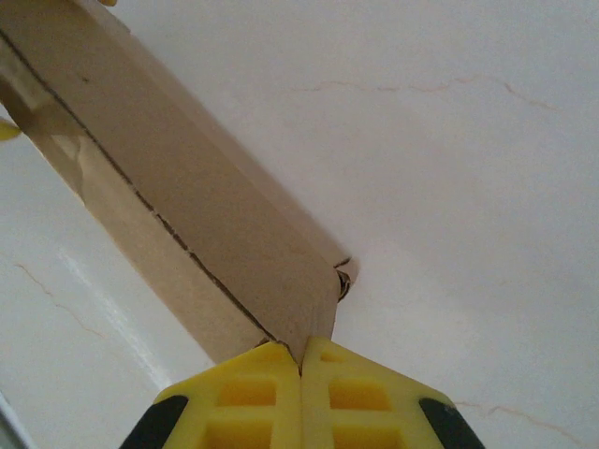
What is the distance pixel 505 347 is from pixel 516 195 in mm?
119

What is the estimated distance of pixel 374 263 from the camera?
0.288m

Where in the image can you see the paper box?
[188, 215]

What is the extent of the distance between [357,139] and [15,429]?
34.8 cm

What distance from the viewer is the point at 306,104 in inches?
12.23

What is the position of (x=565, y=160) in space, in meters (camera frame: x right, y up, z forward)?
(0.218, 0.052, 0.296)

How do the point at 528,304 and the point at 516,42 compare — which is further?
the point at 516,42

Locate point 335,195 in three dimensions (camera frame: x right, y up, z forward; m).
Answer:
(0.031, 0.024, 0.298)

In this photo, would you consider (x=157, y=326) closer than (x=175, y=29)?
Yes

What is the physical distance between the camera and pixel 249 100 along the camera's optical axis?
0.313 meters

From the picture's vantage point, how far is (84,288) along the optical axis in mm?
292

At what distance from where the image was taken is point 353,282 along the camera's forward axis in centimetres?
28.6

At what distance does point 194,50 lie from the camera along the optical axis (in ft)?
1.056

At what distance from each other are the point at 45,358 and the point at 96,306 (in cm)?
5.5

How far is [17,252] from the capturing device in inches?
11.75

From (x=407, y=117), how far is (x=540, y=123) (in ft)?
0.360

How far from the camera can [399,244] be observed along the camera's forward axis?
0.290 metres
